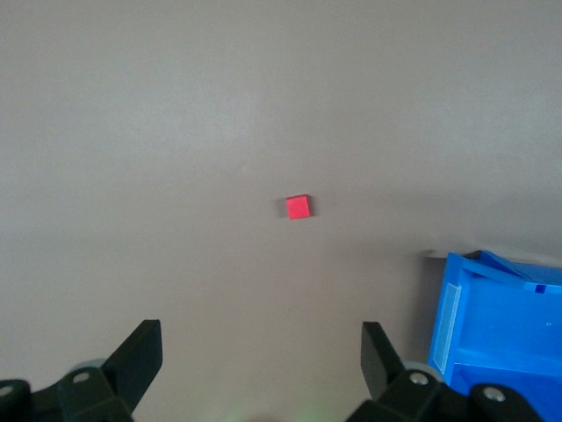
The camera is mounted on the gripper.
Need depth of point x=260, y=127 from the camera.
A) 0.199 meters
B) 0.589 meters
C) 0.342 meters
B)
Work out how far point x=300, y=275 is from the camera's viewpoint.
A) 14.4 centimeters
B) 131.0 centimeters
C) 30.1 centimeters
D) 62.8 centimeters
D)
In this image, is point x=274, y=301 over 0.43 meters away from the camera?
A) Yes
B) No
A)
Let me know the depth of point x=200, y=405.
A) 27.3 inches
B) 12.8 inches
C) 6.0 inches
A)
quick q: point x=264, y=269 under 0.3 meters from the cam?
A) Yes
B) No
B)
